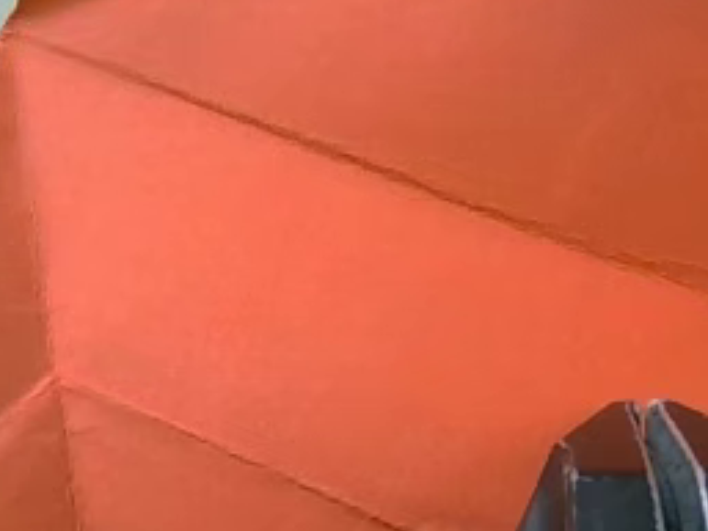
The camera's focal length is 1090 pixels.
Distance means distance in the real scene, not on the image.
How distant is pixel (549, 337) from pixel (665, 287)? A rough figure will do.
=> 14 mm.
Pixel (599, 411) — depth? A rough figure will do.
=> 95 mm.
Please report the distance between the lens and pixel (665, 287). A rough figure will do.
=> 115 mm.
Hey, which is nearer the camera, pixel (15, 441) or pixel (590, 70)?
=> Pixel (15, 441).
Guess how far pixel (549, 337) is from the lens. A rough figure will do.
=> 113 mm.
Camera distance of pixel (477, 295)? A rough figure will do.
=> 118 mm.
